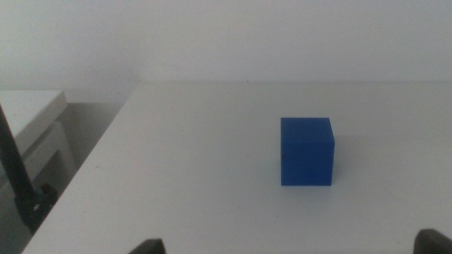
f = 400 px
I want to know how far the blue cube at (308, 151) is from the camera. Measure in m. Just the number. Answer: 0.372
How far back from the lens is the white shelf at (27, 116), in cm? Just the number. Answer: 52.1
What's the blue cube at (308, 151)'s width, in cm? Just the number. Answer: 5.0
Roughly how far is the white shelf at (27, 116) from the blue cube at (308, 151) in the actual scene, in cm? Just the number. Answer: 38.5
